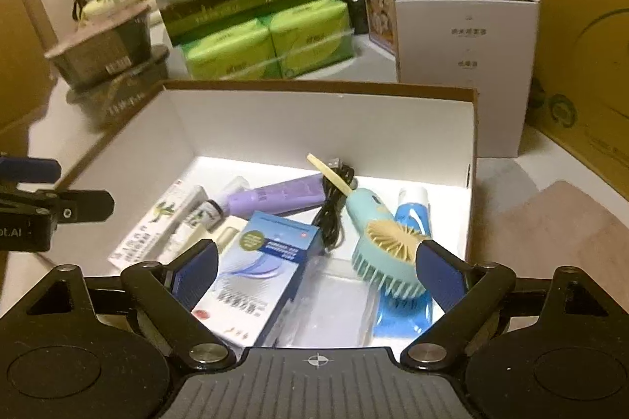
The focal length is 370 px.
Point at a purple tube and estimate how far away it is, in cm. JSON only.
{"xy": [300, 194], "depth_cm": 37.4}
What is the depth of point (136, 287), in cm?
7.8
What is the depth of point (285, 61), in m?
0.569
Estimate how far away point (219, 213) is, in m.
0.374
